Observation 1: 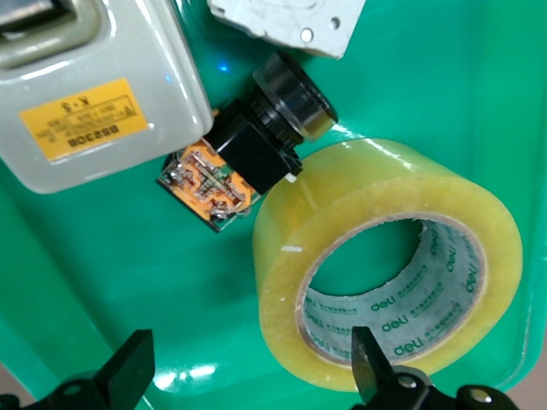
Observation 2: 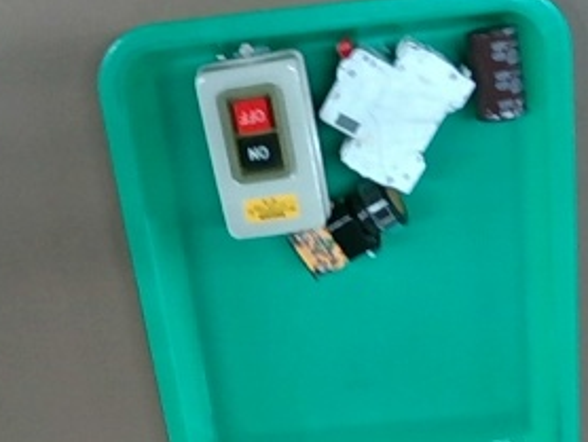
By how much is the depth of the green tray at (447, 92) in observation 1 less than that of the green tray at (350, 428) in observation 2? 412 millimeters.
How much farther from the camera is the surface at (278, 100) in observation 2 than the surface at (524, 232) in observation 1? 273 millimeters.
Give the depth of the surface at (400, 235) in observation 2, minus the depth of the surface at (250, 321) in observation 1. 317 millimeters.
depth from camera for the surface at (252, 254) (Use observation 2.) 519 millimeters.
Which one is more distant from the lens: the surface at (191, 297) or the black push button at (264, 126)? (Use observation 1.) The surface at (191, 297).
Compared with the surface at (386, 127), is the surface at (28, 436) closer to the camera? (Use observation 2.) No.
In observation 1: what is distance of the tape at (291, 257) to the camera 120 millimeters.
